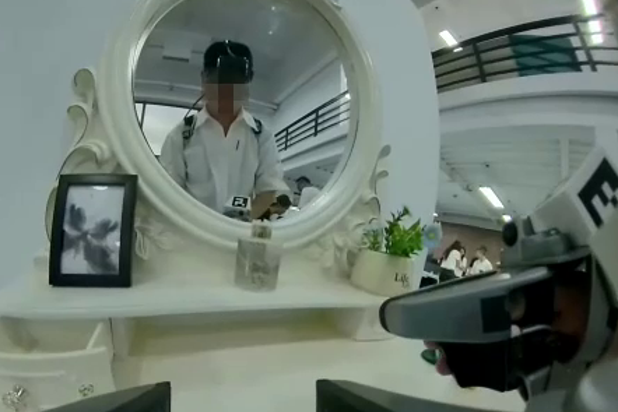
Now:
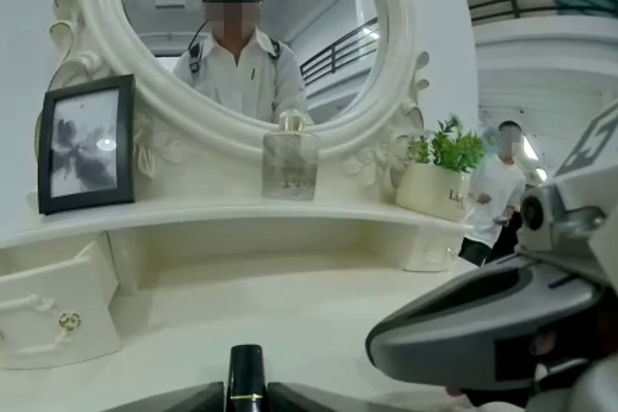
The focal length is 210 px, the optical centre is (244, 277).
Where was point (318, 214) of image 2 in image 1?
[277, 306]
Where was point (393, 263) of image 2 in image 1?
[345, 333]
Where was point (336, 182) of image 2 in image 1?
[298, 265]
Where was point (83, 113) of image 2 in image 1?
[92, 203]
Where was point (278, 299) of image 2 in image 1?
[243, 371]
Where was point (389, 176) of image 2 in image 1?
[346, 257]
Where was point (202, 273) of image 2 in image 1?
[182, 344]
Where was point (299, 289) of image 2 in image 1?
[261, 362]
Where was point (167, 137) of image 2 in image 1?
[160, 228]
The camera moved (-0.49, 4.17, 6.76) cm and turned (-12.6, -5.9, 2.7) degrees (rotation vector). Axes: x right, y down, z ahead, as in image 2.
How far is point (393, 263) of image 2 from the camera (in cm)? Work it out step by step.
Same point in image 1: (345, 333)
Lens distortion: too large to triangulate
Depth: about 31.4 cm
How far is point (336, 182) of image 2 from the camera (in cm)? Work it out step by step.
Same point in image 1: (298, 265)
Lens distortion: too large to triangulate
Depth: about 31.5 cm
